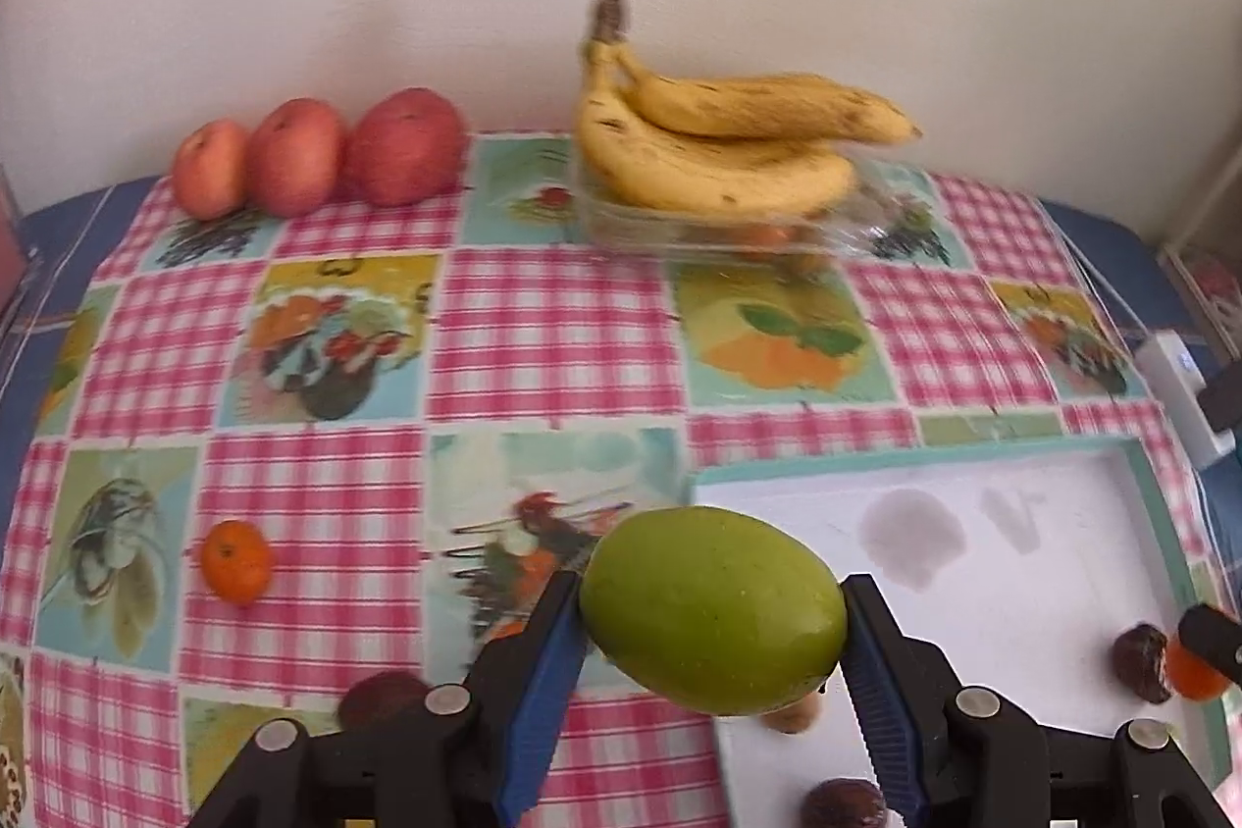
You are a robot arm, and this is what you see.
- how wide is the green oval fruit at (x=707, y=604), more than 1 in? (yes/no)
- Yes.
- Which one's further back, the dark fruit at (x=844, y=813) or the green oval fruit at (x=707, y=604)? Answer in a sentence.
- The farther one is the dark fruit.
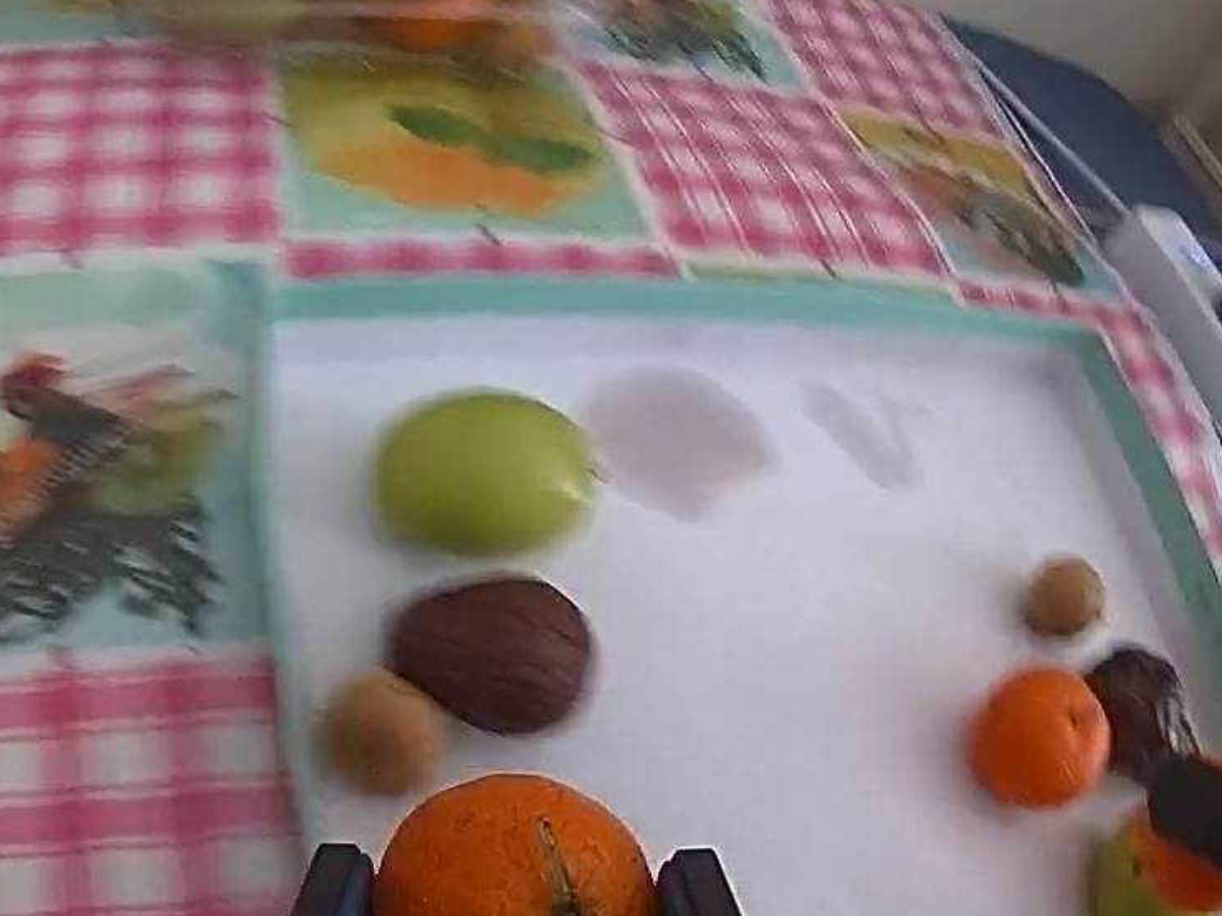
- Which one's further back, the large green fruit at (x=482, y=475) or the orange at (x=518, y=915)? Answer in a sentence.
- The farther one is the large green fruit.
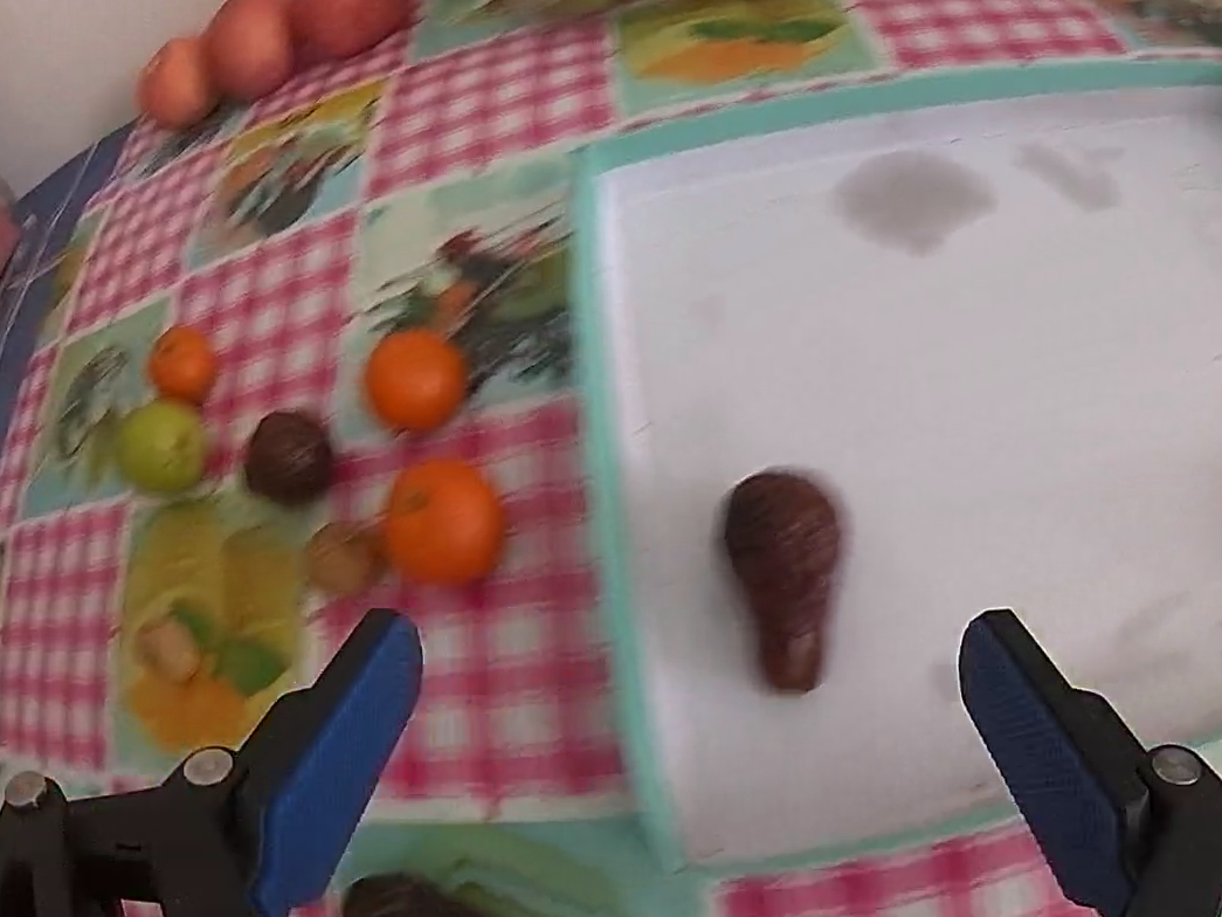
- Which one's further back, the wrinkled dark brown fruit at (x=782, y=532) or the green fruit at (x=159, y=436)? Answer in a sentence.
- The farther one is the green fruit.
